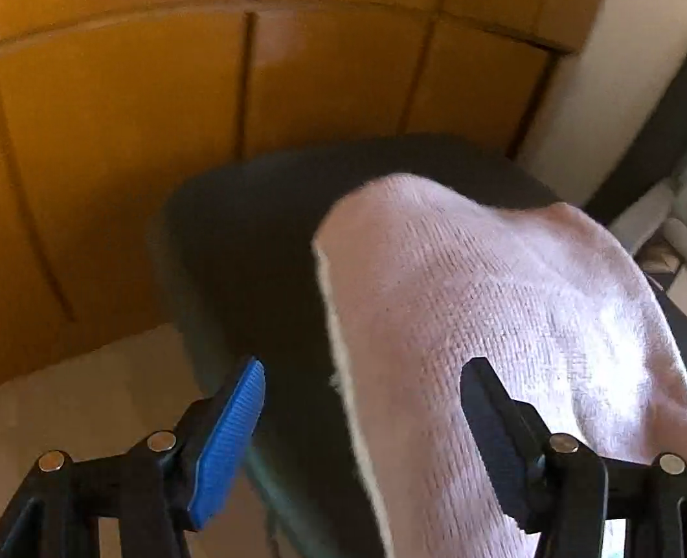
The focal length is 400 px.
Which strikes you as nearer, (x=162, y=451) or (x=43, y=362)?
(x=162, y=451)

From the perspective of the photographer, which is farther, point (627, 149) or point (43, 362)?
point (627, 149)

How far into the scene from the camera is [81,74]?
0.372 meters

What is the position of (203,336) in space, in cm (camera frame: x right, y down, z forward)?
(-11.5, 4.8, 31.2)

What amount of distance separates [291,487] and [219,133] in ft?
1.682

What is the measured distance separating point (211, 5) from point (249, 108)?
18.1 cm

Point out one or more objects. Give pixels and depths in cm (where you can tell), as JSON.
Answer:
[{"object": "folded pink knitted sweater", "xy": [499, 322]}, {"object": "dark round table", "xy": [239, 257], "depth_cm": 36.0}]

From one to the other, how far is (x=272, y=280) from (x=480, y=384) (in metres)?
0.272

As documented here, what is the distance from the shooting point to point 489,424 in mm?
92

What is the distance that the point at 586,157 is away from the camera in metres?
1.020

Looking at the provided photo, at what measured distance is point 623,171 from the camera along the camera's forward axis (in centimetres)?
93.6

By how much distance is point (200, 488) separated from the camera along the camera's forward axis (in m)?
0.071

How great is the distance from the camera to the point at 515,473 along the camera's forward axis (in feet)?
0.247

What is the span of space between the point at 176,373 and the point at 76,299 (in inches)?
9.68

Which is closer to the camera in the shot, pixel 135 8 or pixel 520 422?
pixel 520 422

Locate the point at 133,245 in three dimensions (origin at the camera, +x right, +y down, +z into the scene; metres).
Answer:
(-0.360, -0.053, 0.612)

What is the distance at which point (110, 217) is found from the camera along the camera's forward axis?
551 mm

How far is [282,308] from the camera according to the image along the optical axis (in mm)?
332
